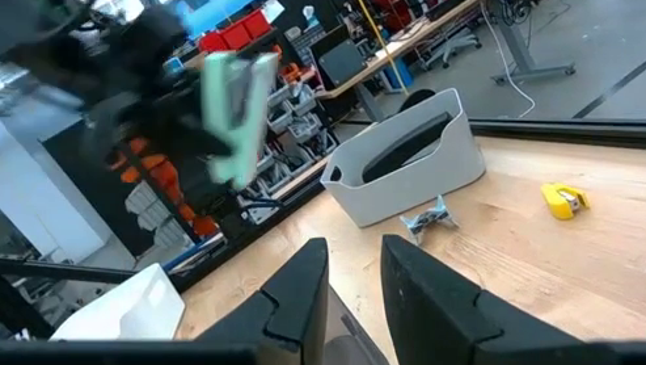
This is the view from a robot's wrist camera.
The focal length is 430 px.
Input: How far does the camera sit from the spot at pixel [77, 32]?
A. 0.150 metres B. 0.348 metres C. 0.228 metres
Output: B
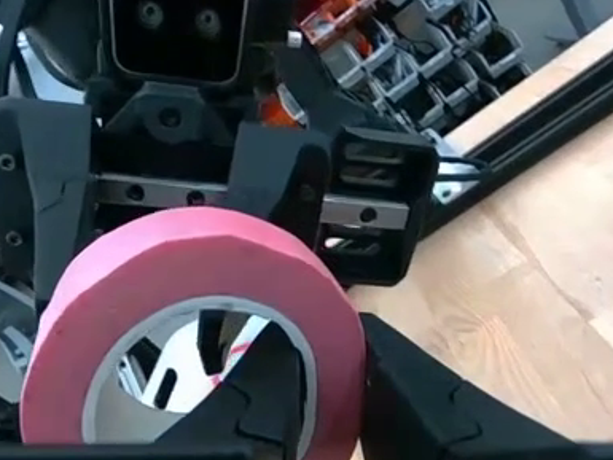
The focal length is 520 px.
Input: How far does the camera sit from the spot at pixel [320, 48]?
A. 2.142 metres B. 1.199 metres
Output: A
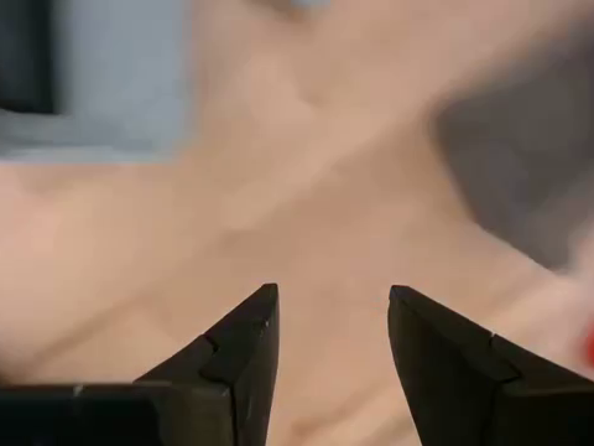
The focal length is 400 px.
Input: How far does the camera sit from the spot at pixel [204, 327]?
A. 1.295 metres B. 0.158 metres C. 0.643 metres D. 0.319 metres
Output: D
